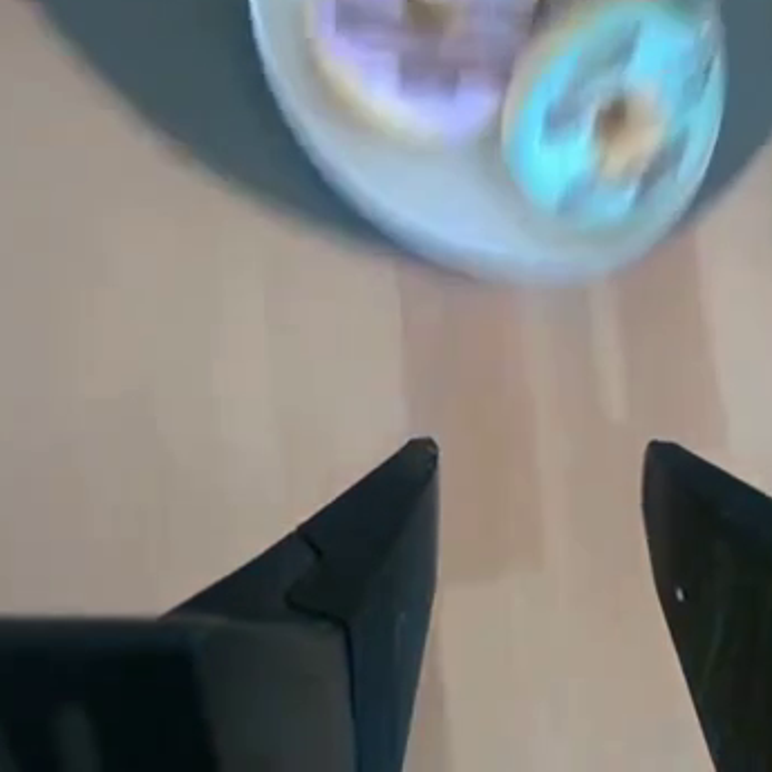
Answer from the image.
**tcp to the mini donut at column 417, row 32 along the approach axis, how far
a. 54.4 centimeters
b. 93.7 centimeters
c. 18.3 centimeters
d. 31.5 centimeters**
c

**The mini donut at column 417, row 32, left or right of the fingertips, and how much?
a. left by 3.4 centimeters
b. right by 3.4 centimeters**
a

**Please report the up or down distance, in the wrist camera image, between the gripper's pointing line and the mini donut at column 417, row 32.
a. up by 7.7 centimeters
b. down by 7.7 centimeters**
a

